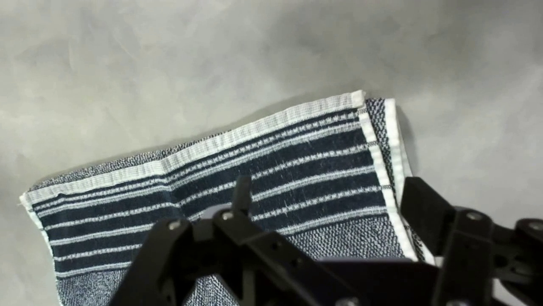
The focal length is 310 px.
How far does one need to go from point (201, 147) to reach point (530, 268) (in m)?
0.262

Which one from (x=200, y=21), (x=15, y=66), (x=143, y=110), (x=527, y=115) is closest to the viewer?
(x=527, y=115)

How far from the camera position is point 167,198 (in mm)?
331

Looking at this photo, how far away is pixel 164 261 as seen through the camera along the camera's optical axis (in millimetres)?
92

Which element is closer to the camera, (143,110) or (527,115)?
(527,115)

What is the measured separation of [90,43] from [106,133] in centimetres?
9.5

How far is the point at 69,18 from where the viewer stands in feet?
1.082

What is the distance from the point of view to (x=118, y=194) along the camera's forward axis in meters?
0.347

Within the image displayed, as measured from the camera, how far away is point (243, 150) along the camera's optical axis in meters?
0.303

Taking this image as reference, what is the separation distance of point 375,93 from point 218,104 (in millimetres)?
147

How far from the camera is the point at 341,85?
0.903 ft

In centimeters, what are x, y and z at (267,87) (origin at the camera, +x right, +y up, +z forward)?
(-0.4, 6.4, 29.1)

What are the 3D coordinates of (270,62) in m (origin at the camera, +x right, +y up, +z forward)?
(0.000, 0.085, 0.286)

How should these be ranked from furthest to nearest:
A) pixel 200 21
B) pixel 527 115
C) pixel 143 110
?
pixel 143 110, pixel 200 21, pixel 527 115

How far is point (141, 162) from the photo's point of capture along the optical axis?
337 millimetres

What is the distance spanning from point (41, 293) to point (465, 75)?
563 millimetres

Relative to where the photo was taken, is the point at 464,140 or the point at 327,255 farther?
the point at 327,255

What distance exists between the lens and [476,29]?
9.56 inches

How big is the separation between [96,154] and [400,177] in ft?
1.063

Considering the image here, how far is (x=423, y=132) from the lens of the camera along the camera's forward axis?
26.6cm

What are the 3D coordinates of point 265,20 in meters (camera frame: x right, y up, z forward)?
(-0.005, 0.121, 0.280)

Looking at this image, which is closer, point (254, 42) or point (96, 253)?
point (254, 42)

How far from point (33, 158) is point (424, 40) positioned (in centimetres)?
44.4
